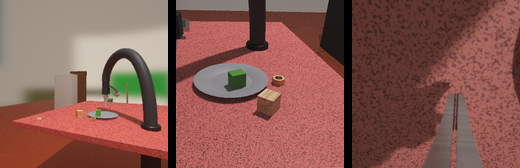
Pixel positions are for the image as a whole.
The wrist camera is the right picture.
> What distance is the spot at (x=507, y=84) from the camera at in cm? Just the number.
14.9
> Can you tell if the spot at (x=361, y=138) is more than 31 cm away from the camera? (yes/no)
No.
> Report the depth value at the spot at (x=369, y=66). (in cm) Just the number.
15.6
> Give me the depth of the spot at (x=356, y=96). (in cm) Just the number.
17.4
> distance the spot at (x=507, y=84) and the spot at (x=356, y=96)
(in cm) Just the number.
13.0
